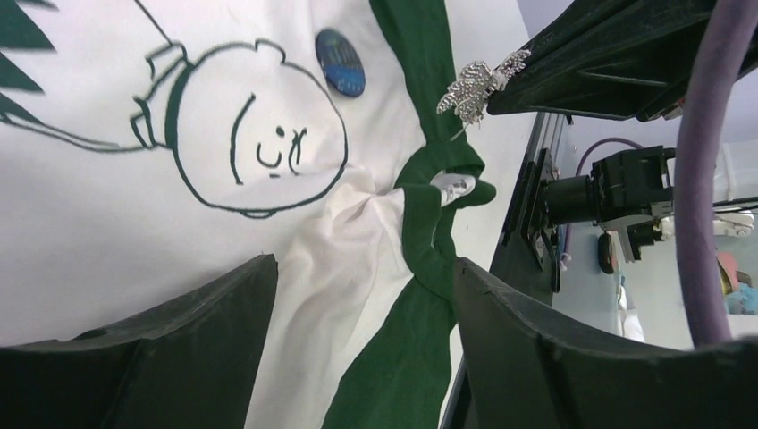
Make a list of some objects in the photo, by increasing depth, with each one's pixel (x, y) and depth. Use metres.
- white and green cloth: [150, 150]; 0.148 m
- blue oval stone: [341, 66]; 0.237 m

